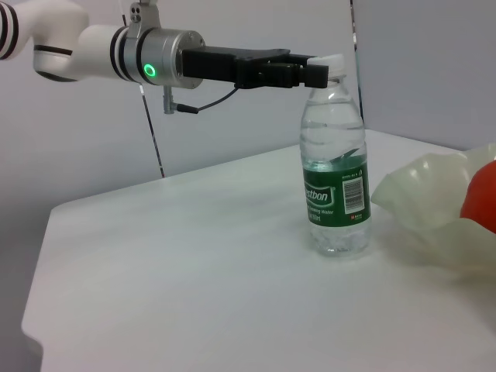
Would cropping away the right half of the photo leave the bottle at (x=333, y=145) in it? No
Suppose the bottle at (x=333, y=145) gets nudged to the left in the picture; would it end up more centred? Yes
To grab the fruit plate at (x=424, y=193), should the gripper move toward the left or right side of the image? Right
